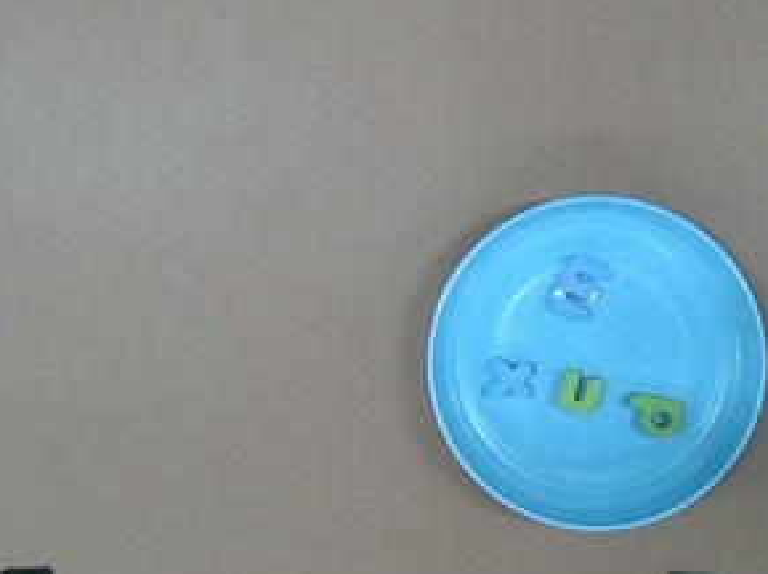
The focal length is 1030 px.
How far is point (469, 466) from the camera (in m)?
0.619
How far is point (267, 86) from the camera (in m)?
0.640
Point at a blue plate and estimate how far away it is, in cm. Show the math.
Position in the image: (596, 336)
Opposite edges: (429, 364), (766, 364)
Size in pixels = 766 - 429 = 337 px
Real size ≈ 20.0 cm
Distance = focal length * real size / size in pixels = 1030 * 20.0 / 337 = 61.1 cm
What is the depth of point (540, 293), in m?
0.632
